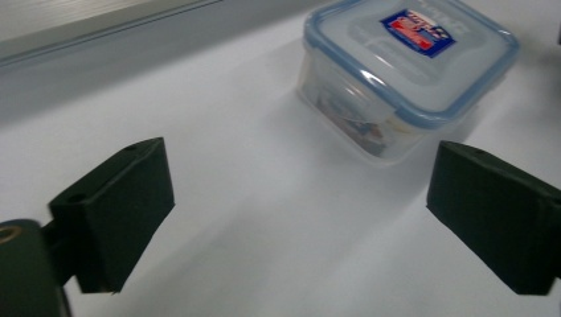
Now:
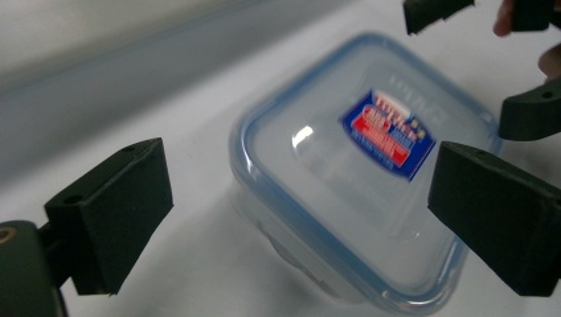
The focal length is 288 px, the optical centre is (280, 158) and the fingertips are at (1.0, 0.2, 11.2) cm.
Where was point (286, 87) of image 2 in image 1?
[343, 1]
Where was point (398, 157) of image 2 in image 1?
[424, 45]
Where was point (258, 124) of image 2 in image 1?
[323, 18]
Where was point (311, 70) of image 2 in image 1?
out of view
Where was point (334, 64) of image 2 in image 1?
out of view
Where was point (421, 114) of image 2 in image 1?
[445, 26]
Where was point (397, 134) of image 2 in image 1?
[425, 33]
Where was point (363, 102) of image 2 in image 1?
[398, 14]
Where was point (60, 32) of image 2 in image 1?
out of view
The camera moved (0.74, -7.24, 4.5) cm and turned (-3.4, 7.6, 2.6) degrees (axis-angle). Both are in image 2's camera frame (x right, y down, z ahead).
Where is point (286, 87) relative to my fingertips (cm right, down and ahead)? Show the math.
Match in image 1: (343, 1)
Lens distortion: small
Without the rotation = (343, 1) rotated by (3.4, -7.6, -2.6) degrees = (298, -21)
Shift in y = -21 - 87 = -108 px
Pixels from centre = -21 - 158 = -179 px
Depth = (focal length * move down - pixels from centre * move ahead) / shift = (288 * (-7.24) - (-179) * 4.5) / (-108) = (-2085.12 - (-805.5)) / (-108) = -1279.62 / (-108) = 11.8 cm
Right of the camera = (x - centre x) * depth / focal length = (286 - 280) * 11.8 / 288 = 0.2 cm
Down from the camera = (y - centre y) * depth / focal length = (87 - 158) * 11.8 / 288 = -2.9 cm
Offset = (right, down, depth) - fingertips = (0.2, -2.9, 11.8) - (1.0, 0.2, 11.2) = (-0.8, -3.1, 0.6) cm
Between the fingers? no
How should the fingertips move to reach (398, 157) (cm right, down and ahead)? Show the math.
Match in image 1: (424, 45)
Lens distortion: small
Without the rotation = (424, 45) rotated by (3.4, -7.6, -2.6) degrees = (377, 26)
Shift in y = 26 - 157 = -131 px
Pixels from centre = 26 - 158 = -132 px
Depth = (focal length * move down - pixels from centre * move ahead) / shift = (288 * (-7.24) - (-132) * 4.5) / (-131) = (-2085.12 - (-594)) / (-131) = -1491.12 / (-131) = 11.4 cm
Right of the camera = (x - centre x) * depth / focal length = (398 - 280) * 11.4 / 288 = 4.7 cm
Down from the camera = (y - centre y) * depth / focal length = (157 - 158) * 11.4 / 288 = 0.0 cm
Offset = (right, down, depth) - fingertips = (4.7, 0.0, 11.4) - (1.0, 0.2, 11.2) = (3.7, -0.2, 0.2) cm
Between the fingers? maybe
